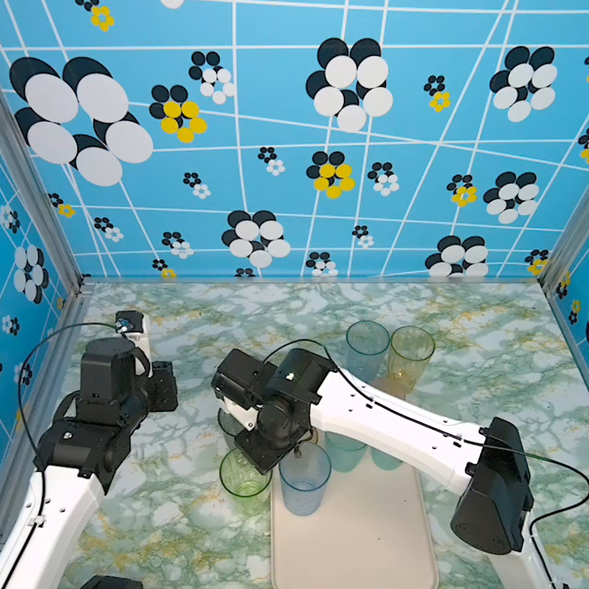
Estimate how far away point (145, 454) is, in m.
0.946
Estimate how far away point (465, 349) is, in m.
1.101
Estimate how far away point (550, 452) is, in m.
0.942
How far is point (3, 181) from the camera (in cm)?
96.7
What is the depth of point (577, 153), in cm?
100.5
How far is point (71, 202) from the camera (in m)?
1.094
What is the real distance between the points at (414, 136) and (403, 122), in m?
0.043
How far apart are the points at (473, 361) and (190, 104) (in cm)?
78.5
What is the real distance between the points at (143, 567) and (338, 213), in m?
0.806
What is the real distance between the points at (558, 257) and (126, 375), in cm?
105.5
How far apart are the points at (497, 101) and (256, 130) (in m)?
0.460
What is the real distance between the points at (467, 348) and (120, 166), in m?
0.845
